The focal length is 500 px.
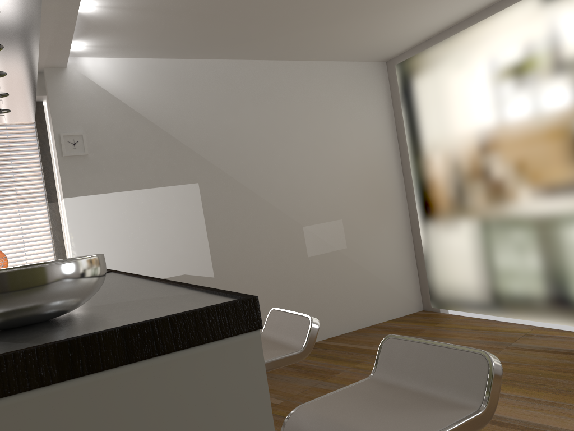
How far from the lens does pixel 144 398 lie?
72 cm

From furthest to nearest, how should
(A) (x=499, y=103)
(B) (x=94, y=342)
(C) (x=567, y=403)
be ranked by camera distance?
(A) (x=499, y=103)
(C) (x=567, y=403)
(B) (x=94, y=342)

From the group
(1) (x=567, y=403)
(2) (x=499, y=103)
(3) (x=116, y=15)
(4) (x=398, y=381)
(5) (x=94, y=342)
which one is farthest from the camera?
(2) (x=499, y=103)

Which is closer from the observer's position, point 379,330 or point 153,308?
point 153,308

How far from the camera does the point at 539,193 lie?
4036mm

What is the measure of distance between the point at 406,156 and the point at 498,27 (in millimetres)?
1594

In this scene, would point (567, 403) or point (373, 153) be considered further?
point (373, 153)

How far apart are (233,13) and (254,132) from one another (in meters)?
1.26

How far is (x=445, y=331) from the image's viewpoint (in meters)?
4.49

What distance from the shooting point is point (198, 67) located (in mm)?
4443

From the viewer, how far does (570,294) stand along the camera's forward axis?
391 cm

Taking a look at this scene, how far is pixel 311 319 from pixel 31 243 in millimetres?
3007

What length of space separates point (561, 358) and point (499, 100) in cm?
214

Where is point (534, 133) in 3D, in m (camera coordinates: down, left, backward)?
(-0.66, -1.99, -4.01)

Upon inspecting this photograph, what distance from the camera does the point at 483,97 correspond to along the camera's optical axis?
438 cm

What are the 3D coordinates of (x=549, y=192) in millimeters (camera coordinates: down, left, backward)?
(-185, -2091, -3958)

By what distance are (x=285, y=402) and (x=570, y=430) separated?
5.59ft

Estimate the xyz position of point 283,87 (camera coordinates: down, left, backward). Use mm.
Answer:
(-1245, 35, -4830)

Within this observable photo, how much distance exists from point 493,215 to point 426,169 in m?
0.91

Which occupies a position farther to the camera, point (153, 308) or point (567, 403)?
point (567, 403)

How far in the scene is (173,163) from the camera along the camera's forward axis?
4.28 metres

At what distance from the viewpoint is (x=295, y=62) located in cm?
492

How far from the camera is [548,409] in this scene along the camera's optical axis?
2.70m
